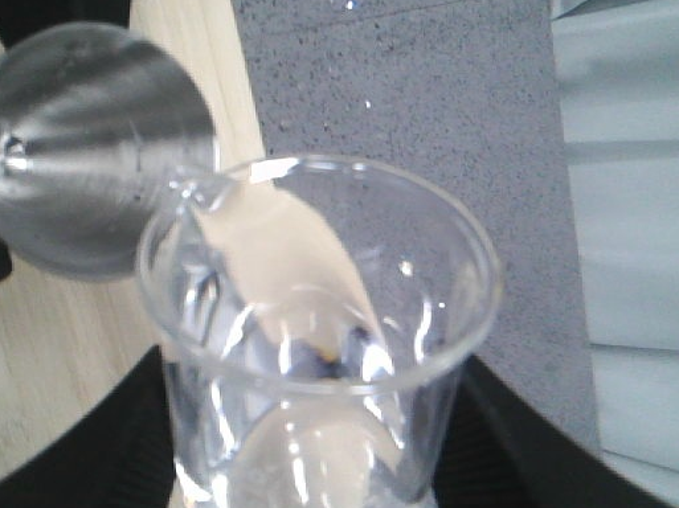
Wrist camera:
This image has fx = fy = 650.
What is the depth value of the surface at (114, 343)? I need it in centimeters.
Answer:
The estimated depth of the surface at (114, 343) from the camera is 26.2cm.
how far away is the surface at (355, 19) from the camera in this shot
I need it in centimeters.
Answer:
The scene depth at the surface at (355, 19) is 36.8cm.
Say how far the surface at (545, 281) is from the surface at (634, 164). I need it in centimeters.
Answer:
The surface at (634, 164) lies at a distance from the surface at (545, 281) of about 12.2cm.
